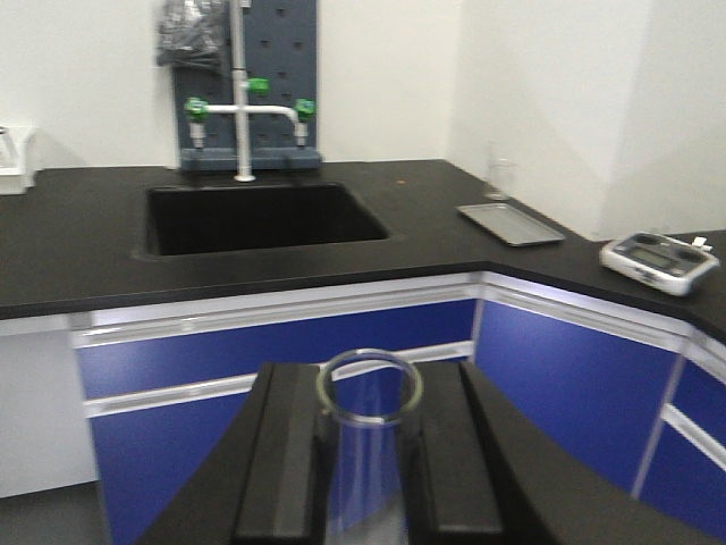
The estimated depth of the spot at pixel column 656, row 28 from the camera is 1.1 metres.
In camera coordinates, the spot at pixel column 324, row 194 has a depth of 1.5 metres.
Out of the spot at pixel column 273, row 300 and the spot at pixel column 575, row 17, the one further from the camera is the spot at pixel column 575, row 17.
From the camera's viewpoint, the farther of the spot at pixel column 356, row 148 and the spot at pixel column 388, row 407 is the spot at pixel column 356, row 148.
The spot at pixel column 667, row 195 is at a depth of 1.3 metres.
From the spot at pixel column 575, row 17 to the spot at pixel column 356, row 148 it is 0.7 metres.
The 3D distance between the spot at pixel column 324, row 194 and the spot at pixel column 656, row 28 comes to 0.8 metres.
